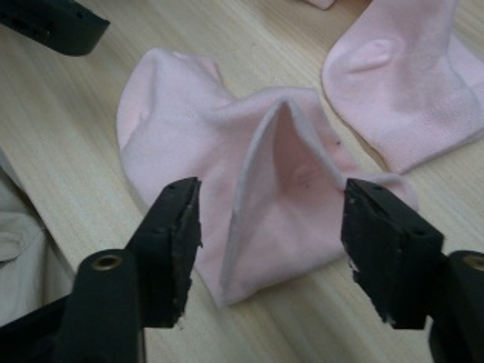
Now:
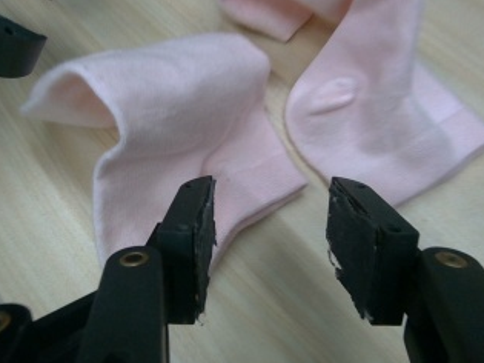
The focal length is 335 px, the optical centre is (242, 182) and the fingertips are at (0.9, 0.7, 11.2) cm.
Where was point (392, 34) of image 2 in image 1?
out of view
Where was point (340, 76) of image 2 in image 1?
[378, 38]
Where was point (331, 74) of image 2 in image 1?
[369, 37]
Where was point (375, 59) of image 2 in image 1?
[414, 20]
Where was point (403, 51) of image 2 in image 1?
[444, 10]
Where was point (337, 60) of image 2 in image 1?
[375, 24]
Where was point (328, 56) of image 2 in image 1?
[367, 20]
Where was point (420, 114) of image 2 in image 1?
[454, 74]
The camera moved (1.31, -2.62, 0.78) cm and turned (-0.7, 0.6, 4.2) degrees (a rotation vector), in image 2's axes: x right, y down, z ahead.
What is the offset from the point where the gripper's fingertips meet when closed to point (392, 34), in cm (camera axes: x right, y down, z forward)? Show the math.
In image 1: out of view, so can't triangulate
Estimated depth ≈ 11.9 cm
Right of the camera = (x − centre x) × depth / focal length = (392 − 242) × 11.9 / 335 = 5.3 cm
Down from the camera = (y − centre y) × depth / focal length = (34 − 182) × 11.9 / 335 = -5.3 cm
Offset = (right, down, depth) − fingertips = (5.3, -5.3, 11.9) − (0.9, 0.7, 11.2) = (4.4, -6.0, 0.7) cm
Would the fingertips close on that exact spot? no
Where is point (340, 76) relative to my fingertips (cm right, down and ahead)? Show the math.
In image 1: (378, 38)
Lens distortion: small
With the camera's turn undone = (378, 38) rotated by (0.7, -0.6, -4.2) degrees = (364, 24)
Shift in y = 24 − 76 = -52 px
Pixels from centre = 24 − 182 = -158 px
Depth = (focal length × move down − pixels from centre × move ahead) / shift = (335 × (-2.62) − (-158) × 0.78) / (-52) = (-877.7 − (-123.24)) / (-52) = -754.46 / (-52) = 14.5 cm
Right of the camera = (x − centre x) × depth / focal length = (340 − 242) × 14.5 / 335 = 4.2 cm
Down from the camera = (y − centre y) × depth / focal length = (76 − 182) × 14.5 / 335 = -4.6 cm
Offset = (right, down, depth) − fingertips = (4.2, -4.6, 14.5) − (0.9, 0.7, 11.2) = (3.3, -5.3, 3.3) cm
Would the fingertips close on that exact spot? no
